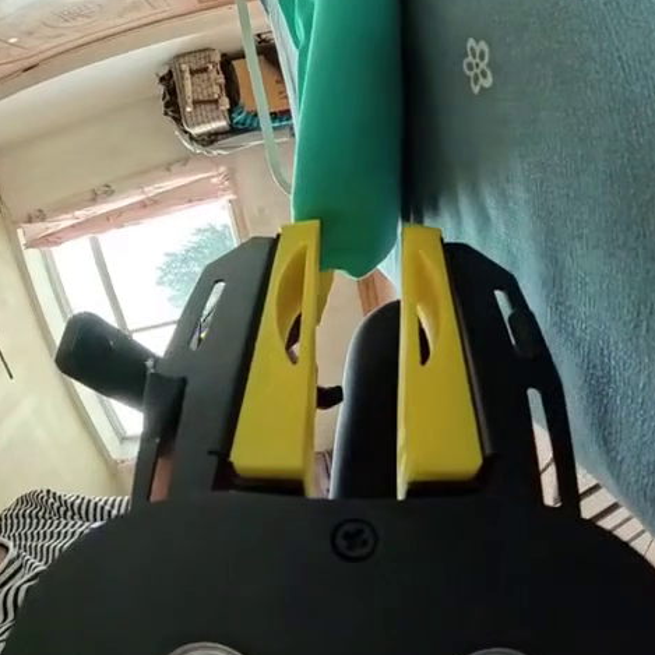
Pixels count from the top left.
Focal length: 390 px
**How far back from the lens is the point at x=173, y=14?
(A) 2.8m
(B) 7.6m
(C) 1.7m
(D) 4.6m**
C

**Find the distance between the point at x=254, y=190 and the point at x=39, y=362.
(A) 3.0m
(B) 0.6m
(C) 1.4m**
A

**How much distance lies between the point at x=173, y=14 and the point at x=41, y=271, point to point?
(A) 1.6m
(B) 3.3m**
B

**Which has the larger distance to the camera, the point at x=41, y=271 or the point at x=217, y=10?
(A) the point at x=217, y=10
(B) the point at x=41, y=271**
B

